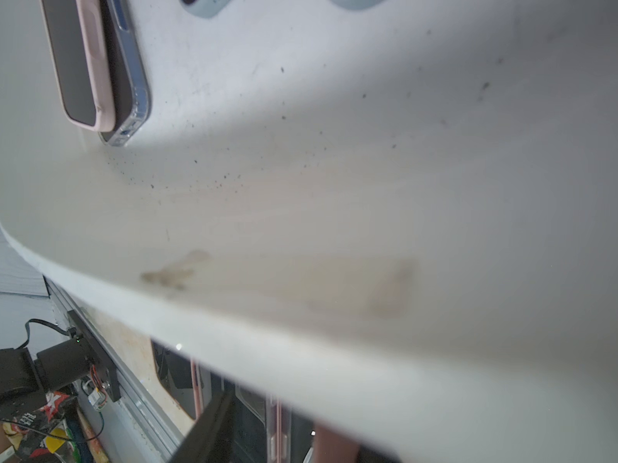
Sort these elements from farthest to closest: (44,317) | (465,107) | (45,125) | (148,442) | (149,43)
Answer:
(44,317), (148,442), (45,125), (149,43), (465,107)

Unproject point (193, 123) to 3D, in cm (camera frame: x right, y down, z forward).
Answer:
(-6.0, -5.2, 13.0)

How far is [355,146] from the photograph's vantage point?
8.7 centimetres

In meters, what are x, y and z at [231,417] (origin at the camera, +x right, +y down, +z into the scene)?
(-0.027, 0.061, 0.086)

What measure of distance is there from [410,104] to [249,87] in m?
0.064

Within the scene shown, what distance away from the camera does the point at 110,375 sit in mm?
345

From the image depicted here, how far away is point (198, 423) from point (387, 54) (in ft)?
0.360

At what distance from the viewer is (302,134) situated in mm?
96

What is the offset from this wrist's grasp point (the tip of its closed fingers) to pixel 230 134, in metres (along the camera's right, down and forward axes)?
(-0.027, -0.095, 0.023)

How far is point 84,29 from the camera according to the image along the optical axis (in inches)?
5.45

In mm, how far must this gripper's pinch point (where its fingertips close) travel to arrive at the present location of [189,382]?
149

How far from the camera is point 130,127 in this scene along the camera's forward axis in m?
0.163

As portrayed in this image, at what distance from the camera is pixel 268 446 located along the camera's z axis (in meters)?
0.150

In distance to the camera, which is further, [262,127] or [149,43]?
[149,43]

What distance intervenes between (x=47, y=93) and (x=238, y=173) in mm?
192

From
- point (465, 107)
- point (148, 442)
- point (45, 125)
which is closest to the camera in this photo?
point (465, 107)

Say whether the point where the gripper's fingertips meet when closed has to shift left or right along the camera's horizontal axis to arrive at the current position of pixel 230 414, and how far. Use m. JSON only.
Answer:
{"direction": "left", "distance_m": 0.018}

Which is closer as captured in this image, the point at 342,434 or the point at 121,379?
the point at 342,434

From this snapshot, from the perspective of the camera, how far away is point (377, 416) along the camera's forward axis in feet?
0.248

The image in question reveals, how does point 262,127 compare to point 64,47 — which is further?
point 64,47

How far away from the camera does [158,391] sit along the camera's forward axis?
0.879 ft

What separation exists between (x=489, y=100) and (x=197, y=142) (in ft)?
0.393

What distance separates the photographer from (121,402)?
1.183ft

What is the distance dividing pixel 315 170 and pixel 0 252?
74.2 centimetres

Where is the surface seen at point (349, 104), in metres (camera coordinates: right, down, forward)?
(0.012, -0.037, 0.085)

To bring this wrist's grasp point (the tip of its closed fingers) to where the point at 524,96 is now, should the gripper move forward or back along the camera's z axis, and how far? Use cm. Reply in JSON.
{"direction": "back", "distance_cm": 2.9}

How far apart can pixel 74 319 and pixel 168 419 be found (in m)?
0.309
